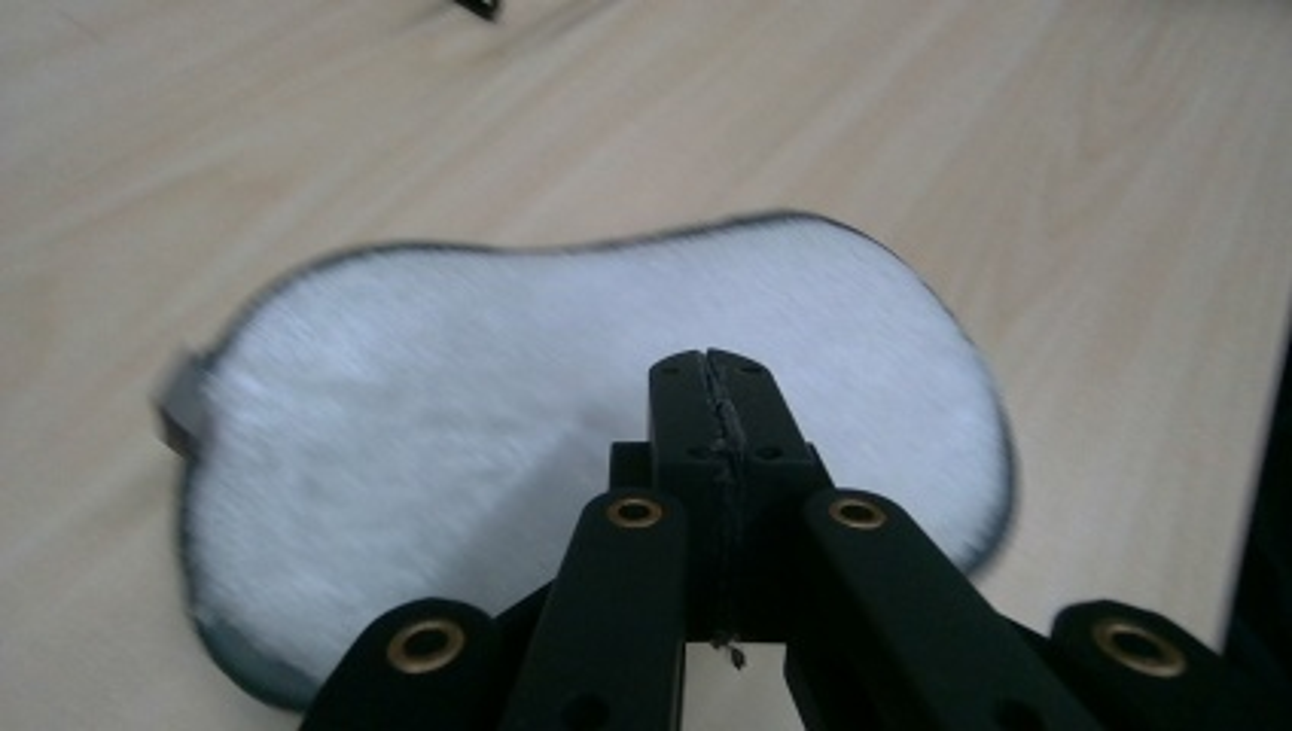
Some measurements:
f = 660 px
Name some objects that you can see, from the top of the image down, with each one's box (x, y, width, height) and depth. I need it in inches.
white sponge pad: [183, 213, 829, 472]; 5.7 in
black plastic part: [155, 353, 52, 107]; 5.4 in
black plastic part: [500, 490, 186, 241]; 2.6 in
black plastic part: [786, 490, 314, 241]; 2.6 in
black plastic part: [1051, 600, 241, 131]; 2.5 in
black plastic part: [302, 600, 201, 131]; 2.5 in

